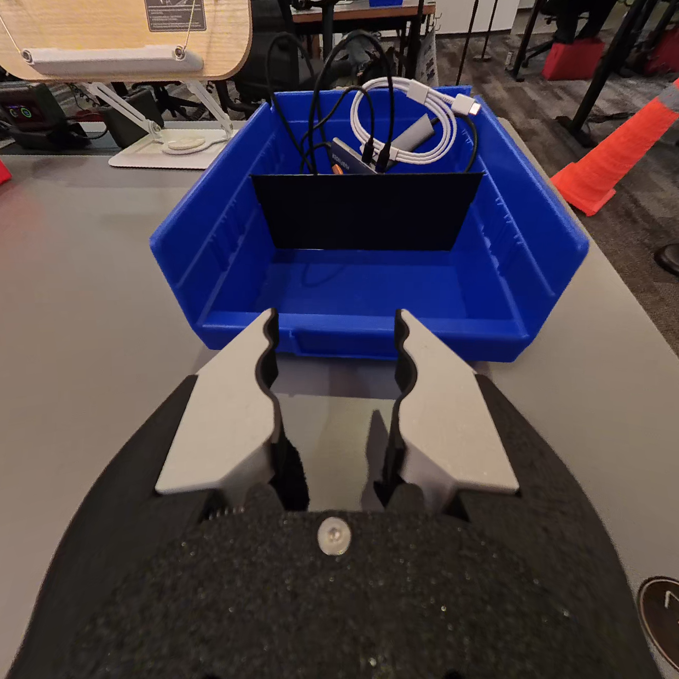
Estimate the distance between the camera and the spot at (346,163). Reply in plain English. It's 11.9 inches away.
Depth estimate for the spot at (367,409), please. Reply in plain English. 7.7 inches from the camera.
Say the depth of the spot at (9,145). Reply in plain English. Looks like 21.8 inches.
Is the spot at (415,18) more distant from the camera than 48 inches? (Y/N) Y.
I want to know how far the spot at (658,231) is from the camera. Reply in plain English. Estimated at 54.2 inches.
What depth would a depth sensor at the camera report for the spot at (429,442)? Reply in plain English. Roughly 2.7 inches from the viewpoint.
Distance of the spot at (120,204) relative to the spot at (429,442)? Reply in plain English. My estimate is 19.5 inches.
